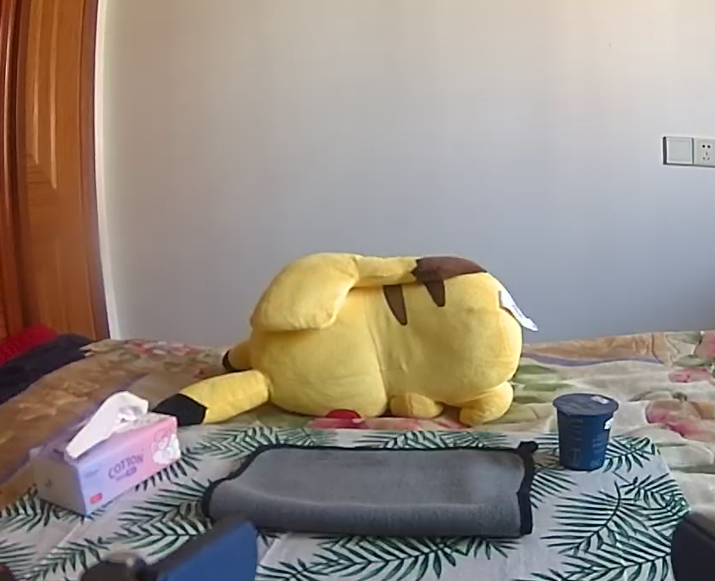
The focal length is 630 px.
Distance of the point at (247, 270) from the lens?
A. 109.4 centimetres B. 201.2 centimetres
B
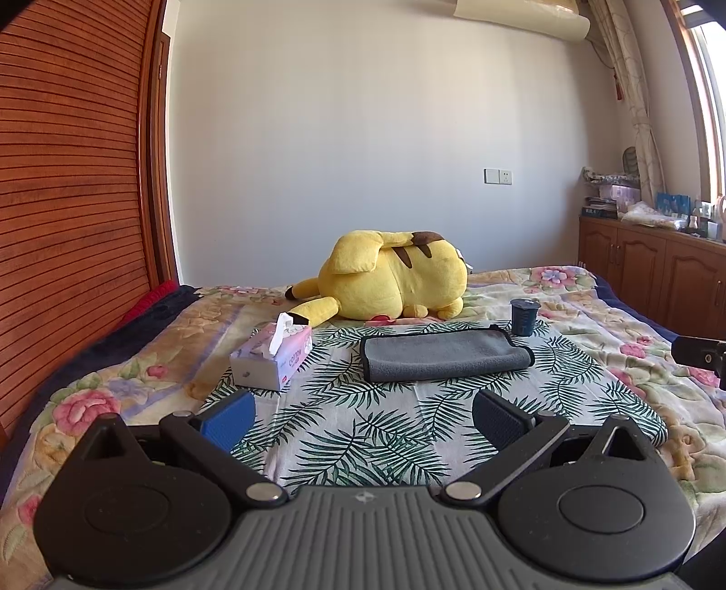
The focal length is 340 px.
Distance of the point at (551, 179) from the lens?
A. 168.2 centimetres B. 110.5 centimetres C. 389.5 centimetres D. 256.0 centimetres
A
